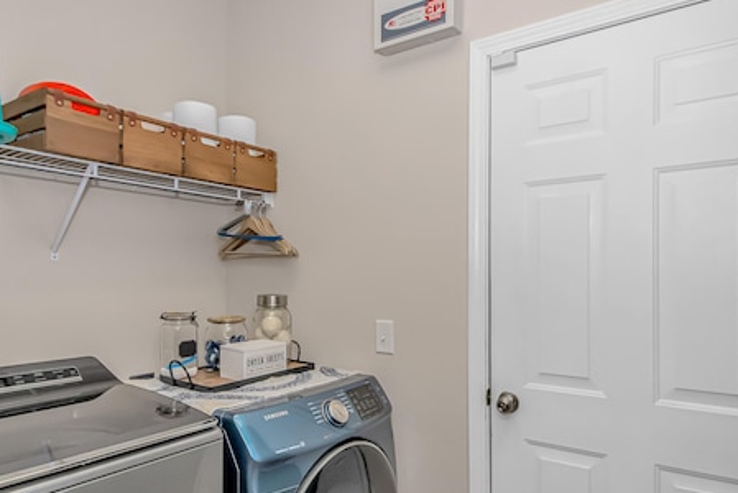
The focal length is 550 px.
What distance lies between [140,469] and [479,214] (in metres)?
1.15

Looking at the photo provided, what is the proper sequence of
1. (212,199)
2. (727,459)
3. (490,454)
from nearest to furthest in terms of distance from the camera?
(727,459)
(490,454)
(212,199)

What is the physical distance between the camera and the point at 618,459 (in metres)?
1.50

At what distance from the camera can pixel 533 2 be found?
167 centimetres

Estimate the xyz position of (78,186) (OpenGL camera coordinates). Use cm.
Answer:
(-97, 20, -179)

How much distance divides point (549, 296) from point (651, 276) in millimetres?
262

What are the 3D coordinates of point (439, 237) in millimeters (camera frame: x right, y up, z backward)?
(224, 28, -1787)

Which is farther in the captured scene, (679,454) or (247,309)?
(247,309)

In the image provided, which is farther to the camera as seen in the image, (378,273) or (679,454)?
(378,273)

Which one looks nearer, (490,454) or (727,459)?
(727,459)

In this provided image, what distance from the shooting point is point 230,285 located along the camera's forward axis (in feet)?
7.54

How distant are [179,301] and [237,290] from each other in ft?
0.83

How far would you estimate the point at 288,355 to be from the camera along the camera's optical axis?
2070 millimetres

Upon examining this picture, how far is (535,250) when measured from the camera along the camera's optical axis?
1.64 metres

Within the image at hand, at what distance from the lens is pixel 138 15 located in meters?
2.01

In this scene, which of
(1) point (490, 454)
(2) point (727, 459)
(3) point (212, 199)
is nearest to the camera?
(2) point (727, 459)

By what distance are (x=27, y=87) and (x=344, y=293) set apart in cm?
120

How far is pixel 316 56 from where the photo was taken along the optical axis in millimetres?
2108

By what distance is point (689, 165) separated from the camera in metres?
1.43

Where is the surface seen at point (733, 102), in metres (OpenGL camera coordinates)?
(0.88, 0.35, -1.39)

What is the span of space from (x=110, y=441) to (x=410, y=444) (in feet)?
3.32

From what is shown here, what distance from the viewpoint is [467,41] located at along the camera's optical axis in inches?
69.7

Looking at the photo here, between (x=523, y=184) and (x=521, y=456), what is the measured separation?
2.63ft
